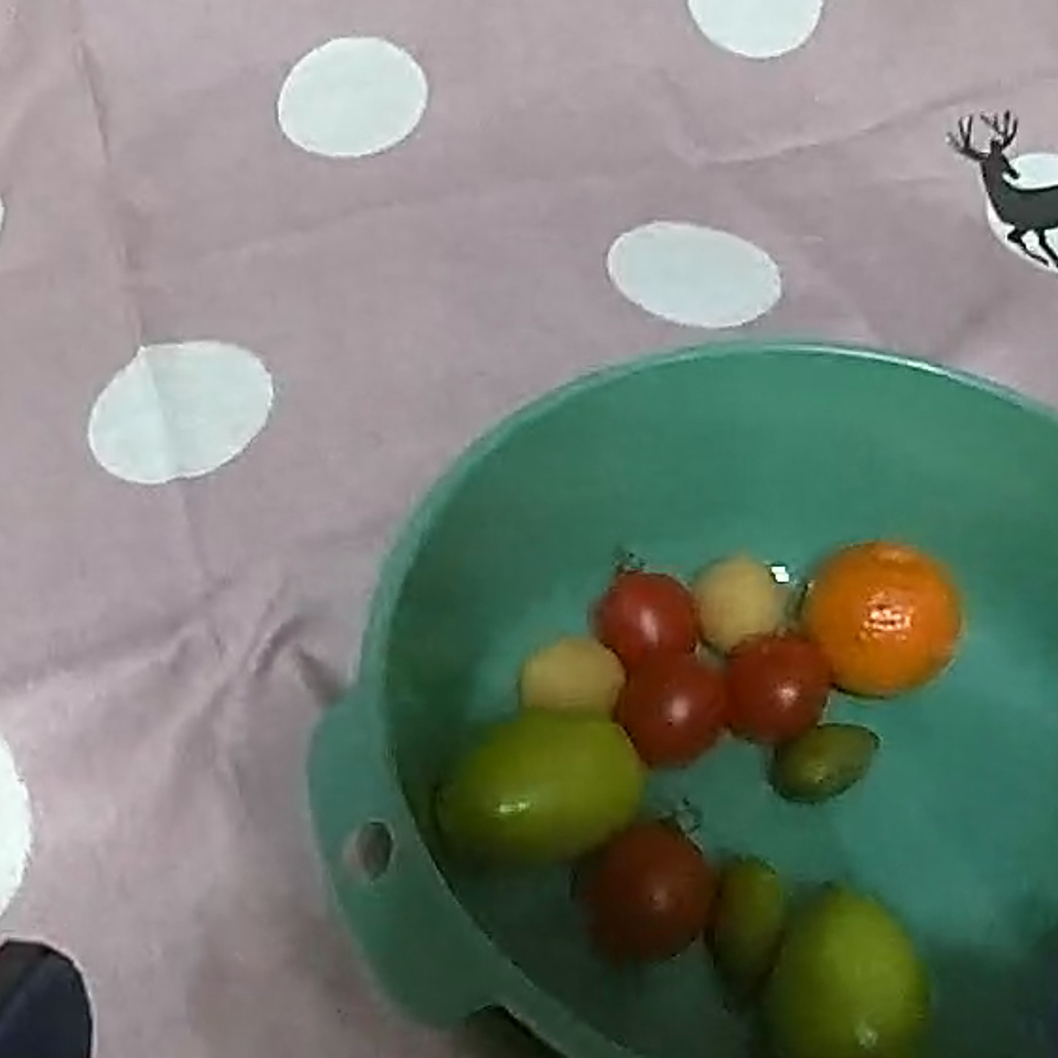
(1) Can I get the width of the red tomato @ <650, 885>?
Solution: 32 mm
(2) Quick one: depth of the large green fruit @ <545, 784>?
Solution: 259 mm
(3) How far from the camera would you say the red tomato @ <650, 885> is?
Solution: 254 mm
